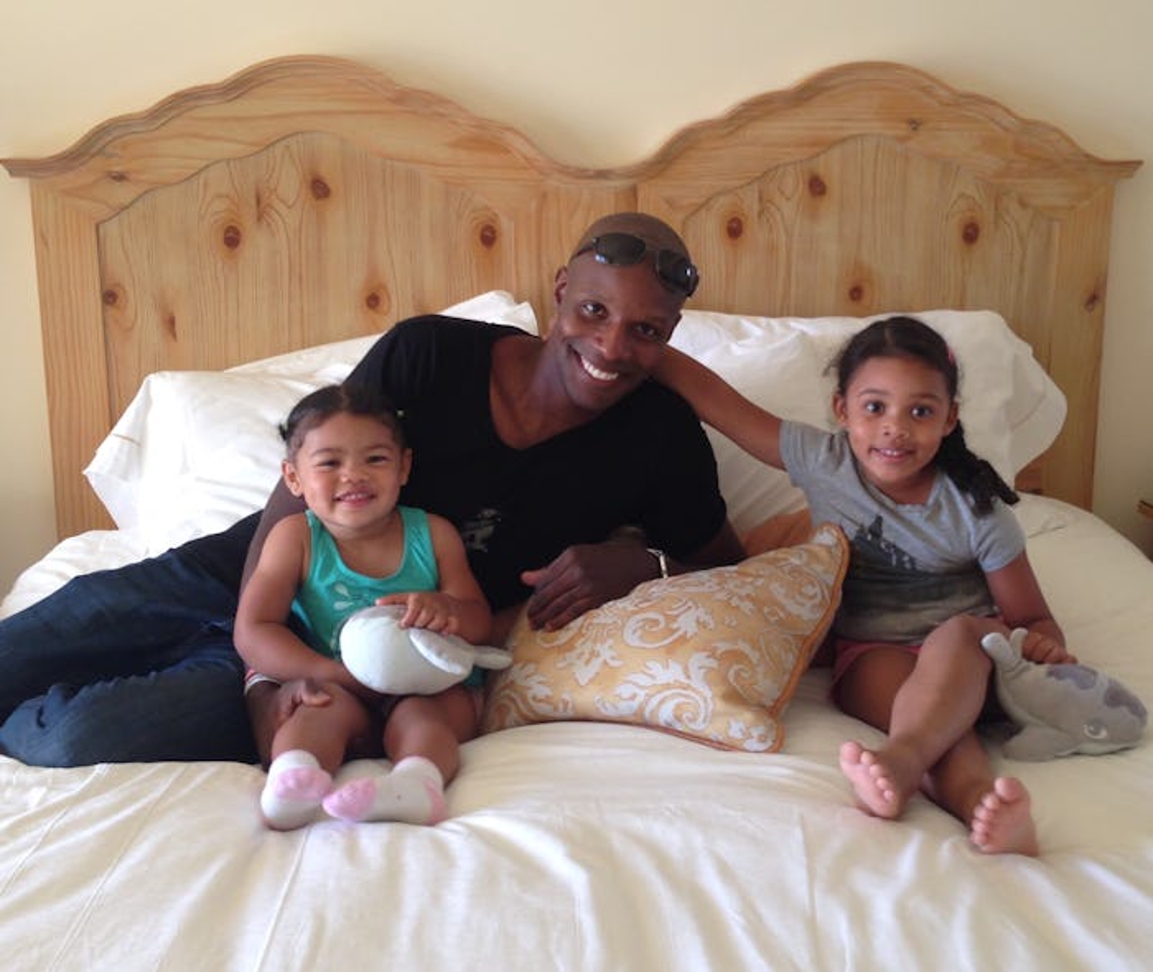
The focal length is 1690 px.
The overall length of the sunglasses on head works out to 14 centimetres.
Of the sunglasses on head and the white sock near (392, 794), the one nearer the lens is the white sock.
